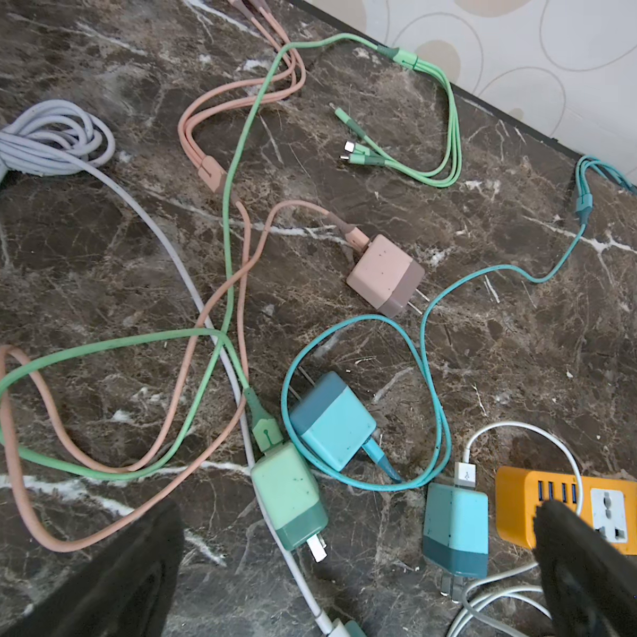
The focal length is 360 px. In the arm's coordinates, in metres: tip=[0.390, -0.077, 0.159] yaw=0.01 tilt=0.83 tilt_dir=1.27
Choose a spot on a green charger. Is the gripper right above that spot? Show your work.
Green charger: at (290, 497)
Going straight down, the gripper lands at: (289, 483)
Error right in the image ≈ 0.001 m
Error up in the image ≈ -0.006 m
Image right, in the arm's axes = (cos(yaw), sin(yaw)) = (cos(0.01), sin(0.01)) = (1.000, 0.010)
Image up, in the arm's axes = (-sin(yaw), cos(yaw)) = (-0.010, 1.000)
Move = error right · image right + error up · image up = 0.001 · (1.000, 0.010) + (-0.006) · (-0.010, 1.000) = (0.001, -0.006) m
New position = tip + move = (0.390, -0.077) + (0.001, -0.006) = (0.391, -0.083) m
Distance to move = √(0.001² + (-0.006)²) = 0.006 m
Lined up (within 0.02 m)? 0.006 < 0.02, so yes
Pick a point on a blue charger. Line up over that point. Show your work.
Blue charger: at (332, 420)
Going straight down, the gripper lands at: (289, 483)
Error right in the image ≈ 0.027 m
Error up in the image ≈ 0.032 m
Image right, in the arm's axes = (cos(yaw), sin(yaw)) = (cos(0.01), sin(0.01)) = (1.000, 0.010)
Image up, in the arm's axes = (-sin(yaw), cos(yaw)) = (-0.010, 1.000)
Move = error right · image right + error up · image up = 0.027 · (1.000, 0.010) + 0.032 · (-0.010, 1.000) = (0.027, 0.032) m
New position = tip + move = (0.390, -0.077) + (0.027, 0.032) = (0.417, -0.045) m
Distance to move = √(0.027² + 0.032²) = 0.042 m
Lined up before the move (within 0.02 m)? 0.042 ≥ 0.02, so no
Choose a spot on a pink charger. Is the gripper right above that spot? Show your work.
Pink charger: at (385, 274)
Going straight down, the gripper lands at: (289, 483)
Error right in the image ≈ 0.064 m
Error up in the image ≈ 0.128 m
Image right, in the arm's axes = (cos(yaw), sin(yaw)) = (cos(0.01), sin(0.01)) = (1.000, 0.010)
Image up, in the arm's axes = (-sin(yaw), cos(yaw)) = (-0.010, 1.000)
Move = error right · image right + error up · image up = 0.064 · (1.000, 0.010) + 0.128 · (-0.010, 1.000) = (0.063, 0.129) m
New position = tip + move = (0.390, -0.077) + (0.063, 0.129) = (0.453, 0.052) m
Distance to move = √(0.063² + 0.129²) = 0.144 m
Lined up (within 0.02 m)? 0.144 ≥ 0.02, so no
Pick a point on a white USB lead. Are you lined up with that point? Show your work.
White USB lead: at (465, 475)
Going straight down, the gripper lands at: (289, 483)
Error right in the image ≈ 0.123 m
Error up in the image ≈ 0.000 m
Image right, in the arm's axes = (cos(yaw), sin(yaw)) = (cos(0.01), sin(0.01)) = (1.000, 0.010)
Image up, in the arm's axes = (-sin(yaw), cos(yaw)) = (-0.010, 1.000)
Move = error right · image right + error up · image up = 0.123 · (1.000, 0.010) + 0.000 · (-0.010, 1.000) = (0.123, 0.001) m
New position = tip + move = (0.390, -0.077) + (0.123, 0.001) = (0.513, -0.076) m
Distance to move = √(0.123² + 0.001²) = 0.123 m
Lined up (within 0.02 m)? 0.123 ≥ 0.02, so no
